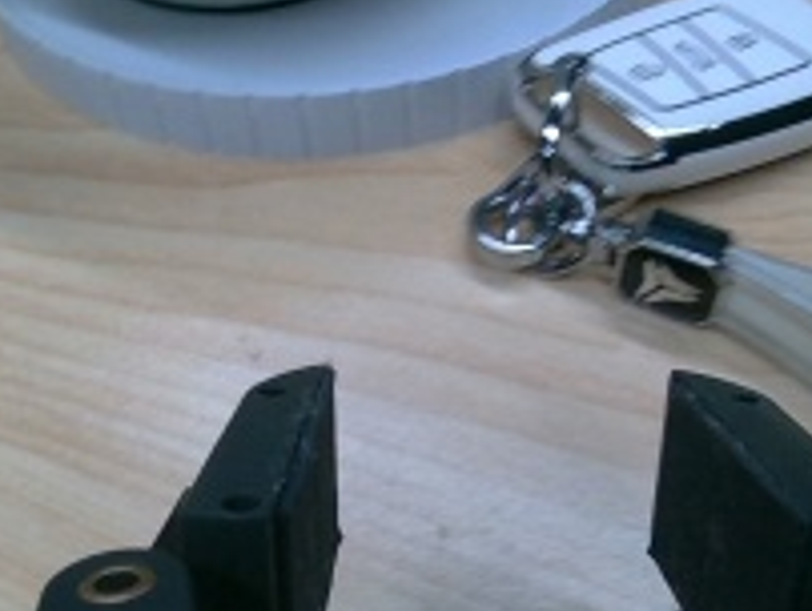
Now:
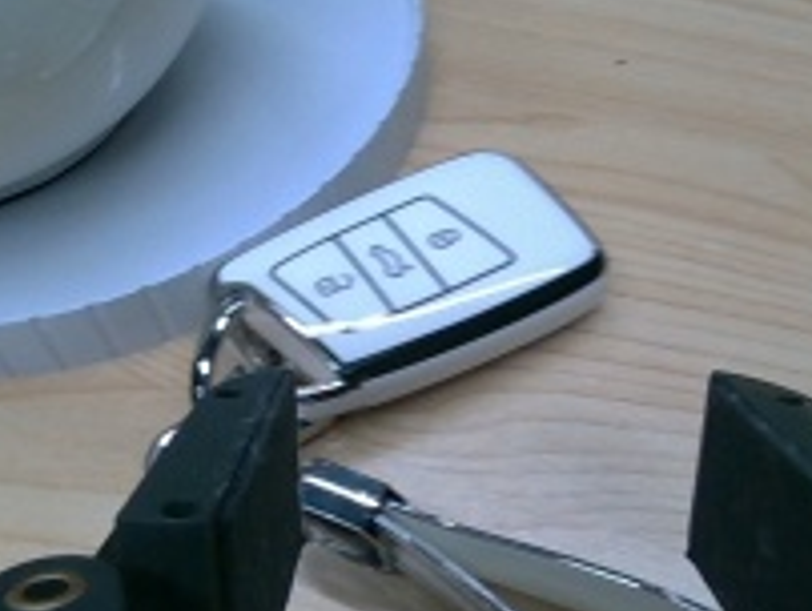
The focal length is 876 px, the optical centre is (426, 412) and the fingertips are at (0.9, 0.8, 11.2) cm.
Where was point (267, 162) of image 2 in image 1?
out of view
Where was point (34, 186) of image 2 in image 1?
out of view
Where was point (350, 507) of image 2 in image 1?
[693, 250]
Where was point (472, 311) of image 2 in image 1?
[779, 102]
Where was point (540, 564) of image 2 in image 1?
out of view
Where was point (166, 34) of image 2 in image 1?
out of view
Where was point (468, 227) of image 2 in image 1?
[762, 34]
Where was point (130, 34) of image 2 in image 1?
out of view
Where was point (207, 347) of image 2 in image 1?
[550, 115]
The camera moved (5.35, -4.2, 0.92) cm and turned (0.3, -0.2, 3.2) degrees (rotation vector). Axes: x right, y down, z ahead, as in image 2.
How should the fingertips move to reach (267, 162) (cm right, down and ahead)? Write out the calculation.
Match in image 1: out of view, so can't triangulate
Depth by eye ≈ 17.4 cm
Right of the camera = (x − centre x) × depth / focal length = (267 − 426) × 17.4 / 876 = -3.2 cm
Down from the camera = (y − centre y) × depth / focal length = (162 − 412) × 17.4 / 876 = -5.0 cm
From the fingertips = (right, down, depth) − fingertips = (-3.2, -5.0, 17.4) − (0.9, 0.8, 11.2) = (-4.1, -5.8, 6.2) cm
Between the fingers? no
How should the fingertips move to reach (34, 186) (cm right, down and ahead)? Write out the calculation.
Match in image 1: out of view, so can't triangulate
Depth by eye ≈ 17.5 cm
Right of the camera = (x − centre x) × depth / focal length = (34 − 426) × 17.5 / 876 = -7.8 cm
Down from the camera = (y − centre y) × depth / focal length = (186 − 412) × 17.5 / 876 = -4.5 cm
From the fingertips = (right, down, depth) − fingertips = (-7.8, -4.5, 17.5) − (0.9, 0.8, 11.2) = (-8.7, -5.3, 6.3) cm
Between the fingers? no
